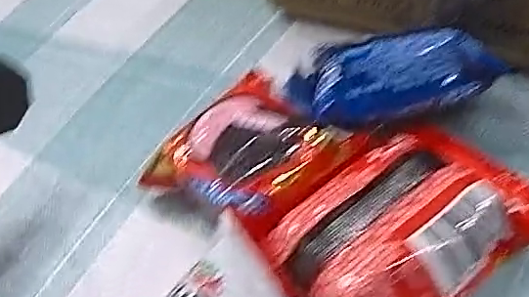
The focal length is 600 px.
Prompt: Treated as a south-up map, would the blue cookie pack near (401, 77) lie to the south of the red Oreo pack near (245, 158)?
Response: Yes

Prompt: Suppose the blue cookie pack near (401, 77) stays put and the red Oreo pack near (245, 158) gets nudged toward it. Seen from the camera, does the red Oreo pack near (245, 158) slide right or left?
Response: Right

